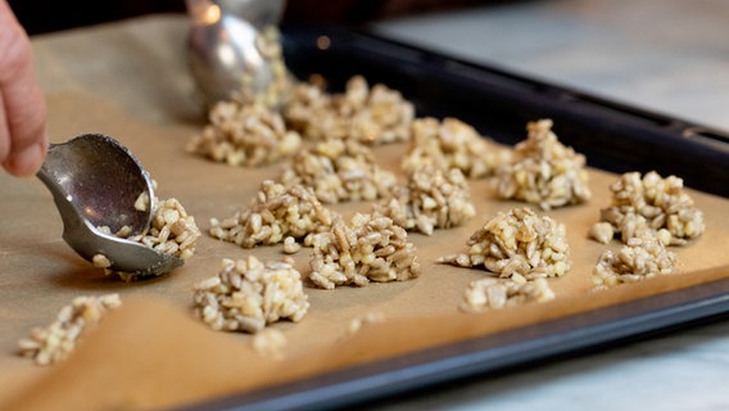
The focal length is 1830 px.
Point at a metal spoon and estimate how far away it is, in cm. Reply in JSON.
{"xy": [103, 202], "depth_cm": 59.1}
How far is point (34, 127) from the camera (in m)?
0.536
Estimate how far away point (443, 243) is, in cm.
61.7
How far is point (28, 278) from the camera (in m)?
0.583
